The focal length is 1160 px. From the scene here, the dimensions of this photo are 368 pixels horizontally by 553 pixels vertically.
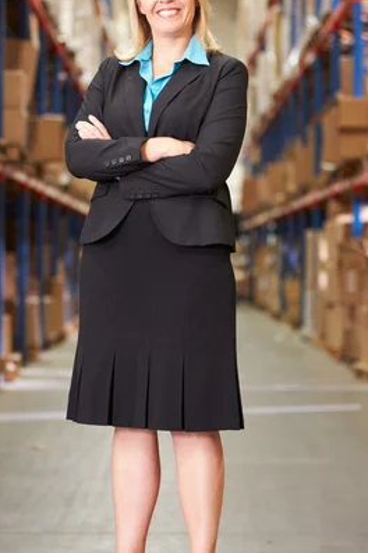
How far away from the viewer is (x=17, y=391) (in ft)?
27.5

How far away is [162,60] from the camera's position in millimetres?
3039

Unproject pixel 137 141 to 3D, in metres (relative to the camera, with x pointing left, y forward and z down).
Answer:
(0.12, 2.89, -0.34)

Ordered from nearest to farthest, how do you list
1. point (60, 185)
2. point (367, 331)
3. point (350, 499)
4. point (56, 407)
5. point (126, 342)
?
point (126, 342)
point (350, 499)
point (56, 407)
point (367, 331)
point (60, 185)

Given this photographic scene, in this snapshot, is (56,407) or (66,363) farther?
(66,363)

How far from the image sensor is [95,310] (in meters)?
2.94

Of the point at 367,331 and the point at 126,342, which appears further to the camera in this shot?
the point at 367,331

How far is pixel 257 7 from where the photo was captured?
18.8m

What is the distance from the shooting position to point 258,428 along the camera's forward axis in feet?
22.1

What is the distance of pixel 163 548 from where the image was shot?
3.88 metres

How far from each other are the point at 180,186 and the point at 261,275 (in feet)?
60.1

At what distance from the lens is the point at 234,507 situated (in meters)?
4.54

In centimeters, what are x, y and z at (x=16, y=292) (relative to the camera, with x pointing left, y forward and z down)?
(151, 1040, 14)

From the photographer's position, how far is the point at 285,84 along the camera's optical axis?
598 inches

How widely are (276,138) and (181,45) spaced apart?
651 inches

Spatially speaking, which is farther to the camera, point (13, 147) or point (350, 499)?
point (13, 147)

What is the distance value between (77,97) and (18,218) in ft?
20.5

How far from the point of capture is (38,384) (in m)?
8.79

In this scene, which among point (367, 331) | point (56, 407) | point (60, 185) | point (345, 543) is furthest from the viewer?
point (60, 185)

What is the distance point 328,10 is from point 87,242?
28.9 feet

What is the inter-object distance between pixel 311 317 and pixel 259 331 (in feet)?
7.09

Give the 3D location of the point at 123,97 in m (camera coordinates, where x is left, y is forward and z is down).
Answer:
(0.16, 3.02, -0.47)

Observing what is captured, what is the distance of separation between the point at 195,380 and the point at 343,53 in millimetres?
11993
